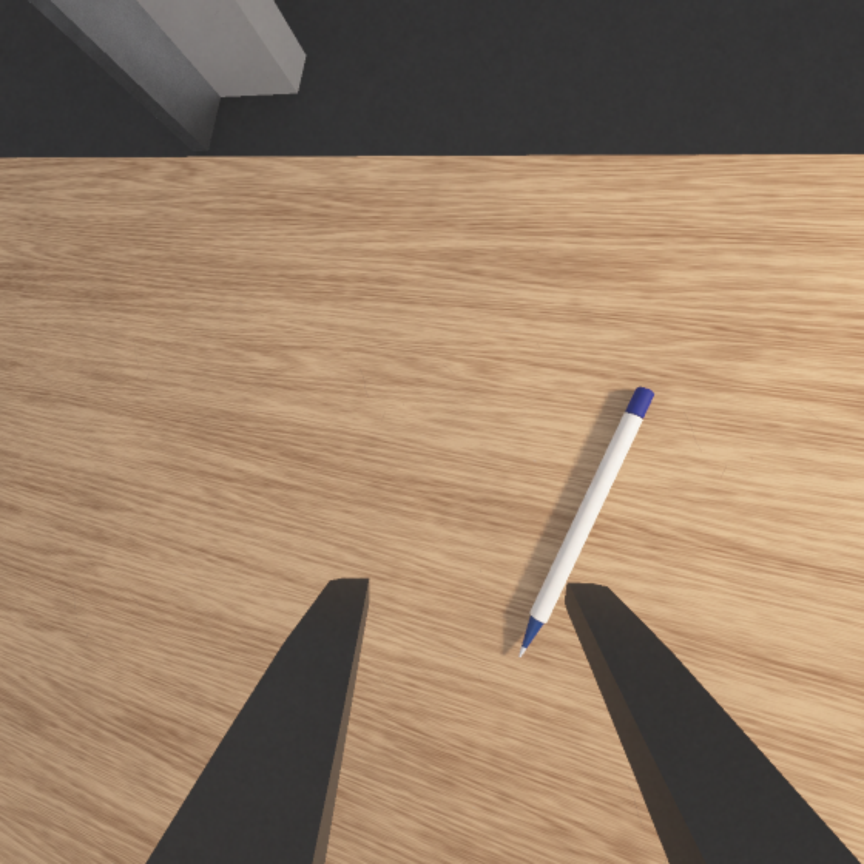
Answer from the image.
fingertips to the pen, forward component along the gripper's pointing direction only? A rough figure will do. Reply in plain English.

Along the tool axis, the pen sits beyond the tool tip by 131 mm.

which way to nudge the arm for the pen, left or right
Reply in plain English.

To reach the pen, the hand has to go right.

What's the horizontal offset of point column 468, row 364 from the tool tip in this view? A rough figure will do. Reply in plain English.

The lateral move that lines the hand up with point column 468, row 364 is 16 mm to the right.

